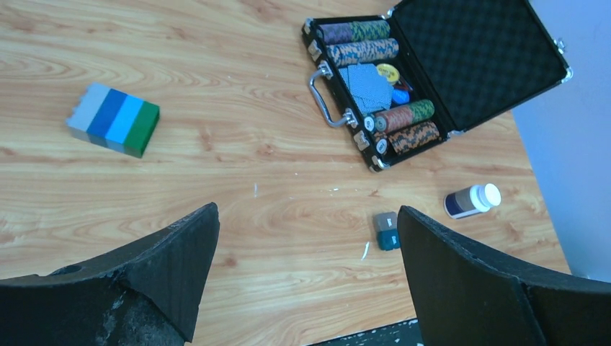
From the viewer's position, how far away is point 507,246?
0.635 metres

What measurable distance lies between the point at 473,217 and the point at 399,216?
55.4cm

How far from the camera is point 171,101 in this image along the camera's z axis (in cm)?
43.2

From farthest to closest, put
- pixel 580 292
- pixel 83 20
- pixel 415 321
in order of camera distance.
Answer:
pixel 415 321, pixel 83 20, pixel 580 292

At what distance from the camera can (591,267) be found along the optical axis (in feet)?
2.362

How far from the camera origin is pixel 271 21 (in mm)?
560

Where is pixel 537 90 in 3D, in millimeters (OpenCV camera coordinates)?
(402, -152, 546)

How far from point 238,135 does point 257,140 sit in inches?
1.14

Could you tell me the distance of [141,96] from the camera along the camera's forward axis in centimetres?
41.6

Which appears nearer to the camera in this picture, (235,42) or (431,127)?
(235,42)

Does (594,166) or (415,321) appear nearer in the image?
(415,321)

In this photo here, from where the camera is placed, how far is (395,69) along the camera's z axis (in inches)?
24.51

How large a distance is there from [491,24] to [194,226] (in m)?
0.663

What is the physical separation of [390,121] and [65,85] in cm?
47.2

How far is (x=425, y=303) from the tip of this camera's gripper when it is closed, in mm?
63

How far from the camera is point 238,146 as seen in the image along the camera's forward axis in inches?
17.86

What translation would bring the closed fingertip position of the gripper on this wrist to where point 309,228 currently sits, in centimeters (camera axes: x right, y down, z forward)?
(-0.1, 6.0, 31.0)

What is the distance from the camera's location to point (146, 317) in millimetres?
84

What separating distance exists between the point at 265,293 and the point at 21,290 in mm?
381

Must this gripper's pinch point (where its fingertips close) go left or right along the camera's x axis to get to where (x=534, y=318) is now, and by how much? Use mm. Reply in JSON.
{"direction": "right", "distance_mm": 45}

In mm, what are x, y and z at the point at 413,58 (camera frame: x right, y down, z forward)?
(210, -243, 639)

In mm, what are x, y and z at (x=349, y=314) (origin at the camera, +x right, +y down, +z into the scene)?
(54, 197, 441)

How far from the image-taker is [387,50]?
60.9cm

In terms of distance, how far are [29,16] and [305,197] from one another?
0.424m

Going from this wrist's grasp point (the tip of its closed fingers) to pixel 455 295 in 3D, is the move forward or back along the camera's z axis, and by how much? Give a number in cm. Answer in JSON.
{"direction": "back", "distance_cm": 5.7}

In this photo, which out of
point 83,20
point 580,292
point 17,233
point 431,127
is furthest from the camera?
point 431,127
